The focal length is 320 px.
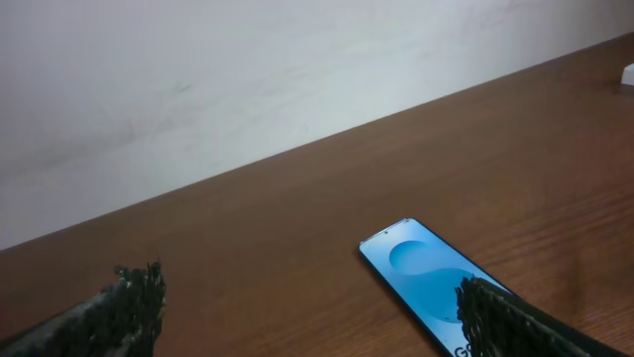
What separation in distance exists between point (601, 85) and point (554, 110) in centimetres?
12.0

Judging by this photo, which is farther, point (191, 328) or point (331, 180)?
point (331, 180)

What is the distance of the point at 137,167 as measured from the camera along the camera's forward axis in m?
0.58

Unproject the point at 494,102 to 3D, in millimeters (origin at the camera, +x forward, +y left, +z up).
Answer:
(592, -329, 142)

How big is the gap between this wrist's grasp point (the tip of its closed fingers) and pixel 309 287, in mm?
246

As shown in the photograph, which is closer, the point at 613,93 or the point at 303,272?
the point at 303,272

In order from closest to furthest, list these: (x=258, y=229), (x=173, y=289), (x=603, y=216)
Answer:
(x=603, y=216), (x=173, y=289), (x=258, y=229)

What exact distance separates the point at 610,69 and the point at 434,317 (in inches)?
25.01

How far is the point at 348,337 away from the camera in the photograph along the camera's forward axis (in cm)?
27.0

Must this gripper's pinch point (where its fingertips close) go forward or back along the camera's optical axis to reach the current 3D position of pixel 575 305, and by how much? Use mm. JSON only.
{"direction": "forward", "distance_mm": 149}

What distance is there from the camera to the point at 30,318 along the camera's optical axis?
0.40 meters

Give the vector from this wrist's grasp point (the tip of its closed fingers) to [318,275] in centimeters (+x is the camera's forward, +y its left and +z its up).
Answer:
(24.4, -0.2, -6.7)

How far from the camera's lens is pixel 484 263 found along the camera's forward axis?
0.30 metres

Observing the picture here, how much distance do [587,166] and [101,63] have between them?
2.260ft

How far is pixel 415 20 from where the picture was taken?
59.5 cm

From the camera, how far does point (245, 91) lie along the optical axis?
0.57 meters

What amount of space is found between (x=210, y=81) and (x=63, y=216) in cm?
36.6

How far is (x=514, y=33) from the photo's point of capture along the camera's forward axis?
0.66m

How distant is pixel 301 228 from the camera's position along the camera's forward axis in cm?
41.6

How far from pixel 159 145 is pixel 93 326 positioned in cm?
56.5

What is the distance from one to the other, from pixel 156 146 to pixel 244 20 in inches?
10.50

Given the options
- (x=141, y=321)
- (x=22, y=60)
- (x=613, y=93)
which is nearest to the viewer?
(x=141, y=321)

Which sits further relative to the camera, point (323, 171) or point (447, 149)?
point (323, 171)

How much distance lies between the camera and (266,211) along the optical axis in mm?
469

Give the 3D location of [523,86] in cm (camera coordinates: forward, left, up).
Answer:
(62.0, -40.1, 18.0)

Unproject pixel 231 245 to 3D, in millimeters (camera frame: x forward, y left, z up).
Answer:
(423, 113, -87)

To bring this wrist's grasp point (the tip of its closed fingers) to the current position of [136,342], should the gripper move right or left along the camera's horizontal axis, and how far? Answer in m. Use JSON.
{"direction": "left", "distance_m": 0.047}
